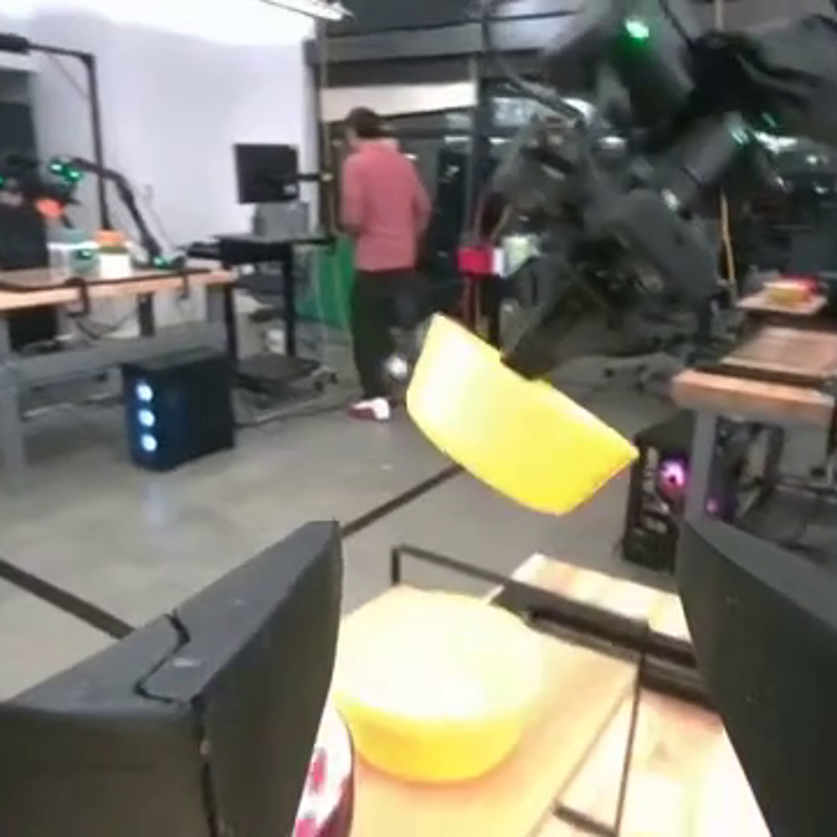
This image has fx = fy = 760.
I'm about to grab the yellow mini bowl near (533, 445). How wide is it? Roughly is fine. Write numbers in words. Five centimetres
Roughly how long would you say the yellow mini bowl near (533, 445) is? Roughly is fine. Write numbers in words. Eleven centimetres
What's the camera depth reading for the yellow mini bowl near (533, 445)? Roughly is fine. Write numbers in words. Thirty-five centimetres
